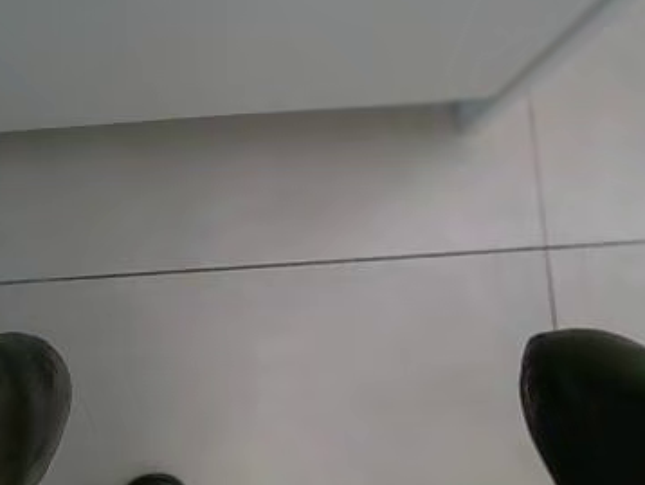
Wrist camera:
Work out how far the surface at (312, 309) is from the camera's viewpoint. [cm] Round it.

61 centimeters.

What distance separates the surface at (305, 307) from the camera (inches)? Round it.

24 inches.

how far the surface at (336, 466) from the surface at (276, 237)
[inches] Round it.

8 inches.

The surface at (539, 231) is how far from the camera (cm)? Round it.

63 centimeters.

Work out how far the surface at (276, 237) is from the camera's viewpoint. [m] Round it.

0.61 meters.

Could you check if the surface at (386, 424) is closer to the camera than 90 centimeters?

Yes.

